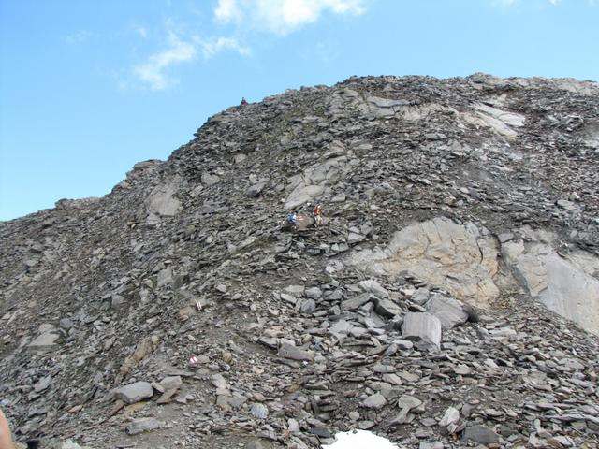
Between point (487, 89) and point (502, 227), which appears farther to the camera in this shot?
point (487, 89)

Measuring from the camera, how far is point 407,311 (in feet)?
37.7

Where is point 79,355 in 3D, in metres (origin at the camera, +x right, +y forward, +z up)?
(-6.07, 13.79, -3.62)

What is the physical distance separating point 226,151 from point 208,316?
37.1 ft

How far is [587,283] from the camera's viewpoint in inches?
509

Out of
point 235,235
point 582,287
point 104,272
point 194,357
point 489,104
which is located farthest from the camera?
point 489,104

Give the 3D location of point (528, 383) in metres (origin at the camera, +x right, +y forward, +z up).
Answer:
(4.25, 9.30, -2.95)

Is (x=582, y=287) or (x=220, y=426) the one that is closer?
(x=220, y=426)

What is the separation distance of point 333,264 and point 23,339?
11105mm

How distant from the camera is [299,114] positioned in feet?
71.6

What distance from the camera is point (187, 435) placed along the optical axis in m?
8.35

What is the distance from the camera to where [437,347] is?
33.8ft

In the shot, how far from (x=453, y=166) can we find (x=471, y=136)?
262 centimetres

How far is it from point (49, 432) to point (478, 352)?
8789 mm

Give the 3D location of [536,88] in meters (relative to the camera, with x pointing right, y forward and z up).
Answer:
(11.66, 24.58, 6.69)

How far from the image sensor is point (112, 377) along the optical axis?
1155 centimetres

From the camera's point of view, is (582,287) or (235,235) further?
(235,235)

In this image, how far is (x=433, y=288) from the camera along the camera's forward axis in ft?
40.9

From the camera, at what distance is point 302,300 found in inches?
471

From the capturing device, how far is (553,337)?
36.4ft

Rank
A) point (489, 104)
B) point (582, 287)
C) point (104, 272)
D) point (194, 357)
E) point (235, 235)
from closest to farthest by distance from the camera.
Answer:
point (194, 357) < point (582, 287) < point (235, 235) < point (104, 272) < point (489, 104)

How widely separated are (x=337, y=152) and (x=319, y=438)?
37.1ft

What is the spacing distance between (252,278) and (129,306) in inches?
180
